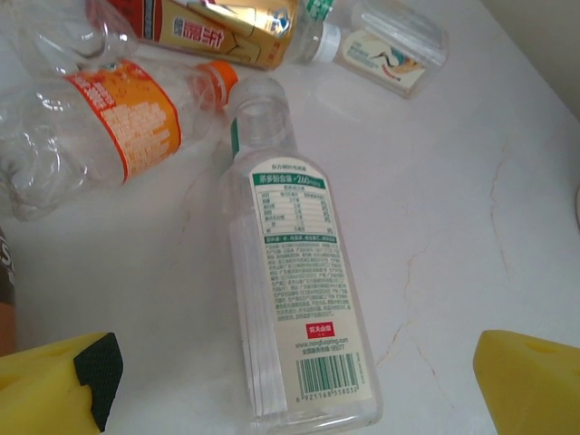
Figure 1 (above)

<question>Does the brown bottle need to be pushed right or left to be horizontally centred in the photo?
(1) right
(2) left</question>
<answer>1</answer>
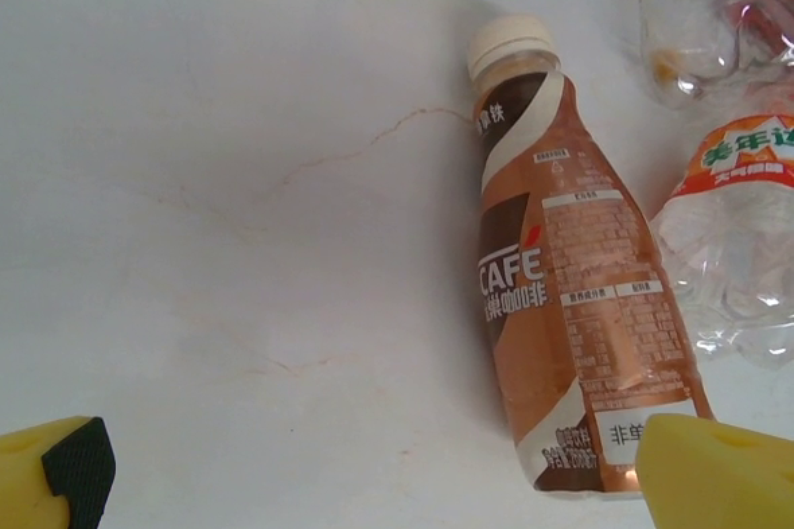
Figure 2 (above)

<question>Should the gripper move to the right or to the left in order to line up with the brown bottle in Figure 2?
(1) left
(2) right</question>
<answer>2</answer>
